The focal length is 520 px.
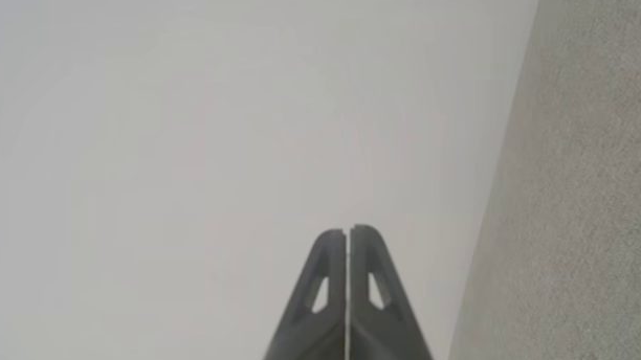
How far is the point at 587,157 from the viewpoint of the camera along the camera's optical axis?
0.878 feet

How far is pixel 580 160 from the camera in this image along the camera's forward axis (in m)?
0.28

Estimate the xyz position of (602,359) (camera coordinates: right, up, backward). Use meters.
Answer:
(0.135, -0.086, -0.246)

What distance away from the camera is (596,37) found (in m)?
0.26

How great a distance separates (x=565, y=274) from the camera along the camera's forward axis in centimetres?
28.9

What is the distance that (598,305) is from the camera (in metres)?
0.25

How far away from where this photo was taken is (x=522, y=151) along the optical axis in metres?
0.38

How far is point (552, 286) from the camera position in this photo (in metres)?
0.31

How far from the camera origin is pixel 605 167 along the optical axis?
9.70 inches

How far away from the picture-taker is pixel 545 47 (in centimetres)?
34.6
